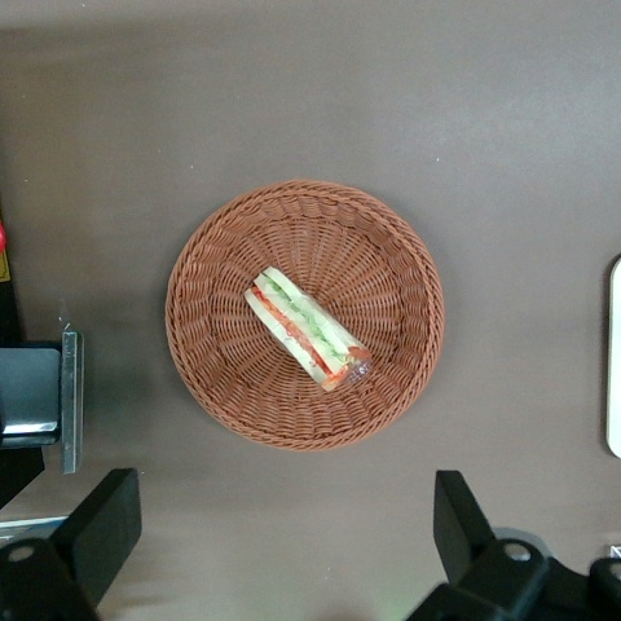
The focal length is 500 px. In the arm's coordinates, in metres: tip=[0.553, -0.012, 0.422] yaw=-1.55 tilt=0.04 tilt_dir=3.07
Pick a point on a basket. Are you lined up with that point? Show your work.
Basket: at (215, 264)
Where the gripper would land: (316, 290)
Error right in the picture ≈ -0.109 m
Error up in the picture ≈ 0.031 m
Picture right, in the arm's axes = (cos(yaw), sin(yaw)) = (cos(-1.55), sin(-1.55)) = (0.021, -1.000)
Picture up, in the arm's axes = (-sin(yaw), cos(yaw)) = (1.000, 0.021)
Move = error right × picture right + error up × picture up = -0.109 × (0.021, -1.000) + 0.031 × (1.000, 0.021) = (0.029, 0.110) m
Goal = tip + move = (0.553, -0.012) + (0.029, 0.110) = (0.582, 0.098) m
Length of the move = √(0.029² + 0.110²) = 0.114 m
Lined up (within 0.02 m)? 0.114 ≥ 0.02, so no
